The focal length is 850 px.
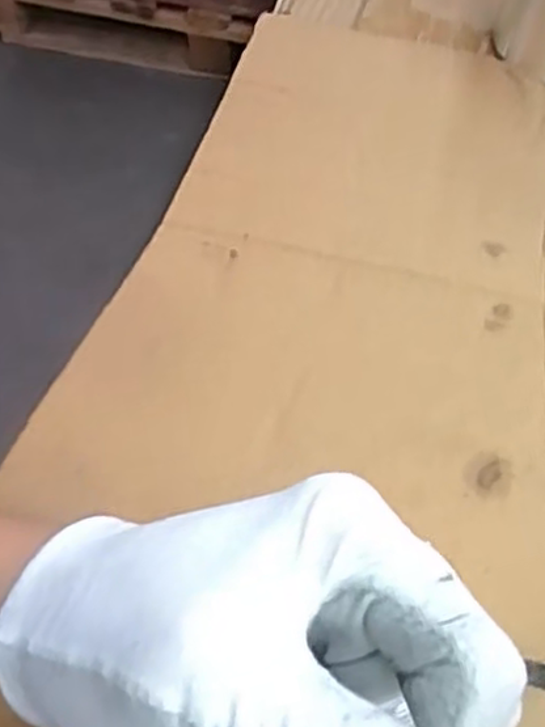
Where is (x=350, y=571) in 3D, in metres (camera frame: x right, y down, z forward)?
(0.017, 0.044, 0.182)

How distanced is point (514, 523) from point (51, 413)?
177 mm

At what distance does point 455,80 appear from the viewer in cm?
53.1

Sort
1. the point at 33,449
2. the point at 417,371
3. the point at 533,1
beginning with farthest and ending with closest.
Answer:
the point at 533,1 > the point at 417,371 > the point at 33,449

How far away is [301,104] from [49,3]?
126.1cm

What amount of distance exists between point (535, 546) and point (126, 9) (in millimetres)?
1478

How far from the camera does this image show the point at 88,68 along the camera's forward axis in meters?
1.637

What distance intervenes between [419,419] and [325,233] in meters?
0.138

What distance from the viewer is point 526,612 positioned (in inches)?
10.96

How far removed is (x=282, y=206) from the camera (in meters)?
0.451

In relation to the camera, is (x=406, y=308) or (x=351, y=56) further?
(x=351, y=56)

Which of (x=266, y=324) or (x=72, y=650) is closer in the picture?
(x=72, y=650)

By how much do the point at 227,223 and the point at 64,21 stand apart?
4.428 ft

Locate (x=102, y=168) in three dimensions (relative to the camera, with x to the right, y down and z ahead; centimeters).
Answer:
(-28.5, -32.9, 142.9)

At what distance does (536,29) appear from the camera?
1.723ft

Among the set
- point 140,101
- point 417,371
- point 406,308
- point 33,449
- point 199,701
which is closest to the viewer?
point 199,701

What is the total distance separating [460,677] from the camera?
0.161 meters

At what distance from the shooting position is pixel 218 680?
6.28 inches

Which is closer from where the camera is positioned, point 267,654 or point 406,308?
point 267,654

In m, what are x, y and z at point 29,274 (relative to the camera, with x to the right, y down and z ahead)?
(-0.412, -0.152, 1.449)

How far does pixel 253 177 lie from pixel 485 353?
6.62 inches

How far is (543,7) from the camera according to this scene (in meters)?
0.516

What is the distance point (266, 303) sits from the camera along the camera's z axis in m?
0.395
